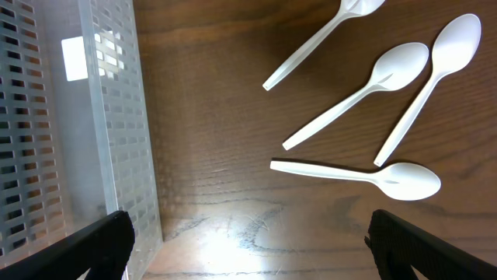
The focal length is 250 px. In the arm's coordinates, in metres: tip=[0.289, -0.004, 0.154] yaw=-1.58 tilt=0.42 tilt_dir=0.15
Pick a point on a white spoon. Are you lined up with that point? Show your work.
White spoon: pixel (458, 40)
Going straight down, the gripper lands at: (258, 171)
Gap right in the image ≈ 0.189 m
Gap up in the image ≈ 0.127 m
Image right, in the arm's axes = (cos(yaw), sin(yaw)) = (cos(-1.58), sin(-1.58)) = (-0.009, -1.000)
Image up, in the arm's axes = (-sin(yaw), cos(yaw)) = (1.000, -0.009)
Move = gap right · image right + gap up · image up = 0.189 · (-0.009, -1.000) + 0.127 · (1.000, -0.009) = (0.125, -0.190) m
Goal = tip + move = (0.289, -0.004) + (0.125, -0.190) = (0.414, -0.194) m
Distance to move = √(0.125² + (-0.190)²) = 0.227 m
Lined up (within 0.02 m)? 0.227 ≥ 0.02, so no
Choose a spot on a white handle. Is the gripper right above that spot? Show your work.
White handle: pixel (409, 116)
Going straight down, the gripper lands at: (258, 171)
Gap right in the image ≈ 0.146 m
Gap up in the image ≈ 0.055 m
Image right, in the arm's axes = (cos(yaw), sin(yaw)) = (cos(-1.58), sin(-1.58)) = (-0.009, -1.000)
Image up, in the arm's axes = (-sin(yaw), cos(yaw)) = (1.000, -0.009)
Move = gap right · image right + gap up · image up = 0.146 · (-0.009, -1.000) + 0.055 · (1.000, -0.009) = (0.054, -0.146) m
Goal = tip + move = (0.289, -0.004) + (0.054, -0.146) = (0.343, -0.150) m
Distance to move = √(0.054² + (-0.146)²) = 0.156 m
Lined up (within 0.02 m)? 0.156 ≥ 0.02, so no
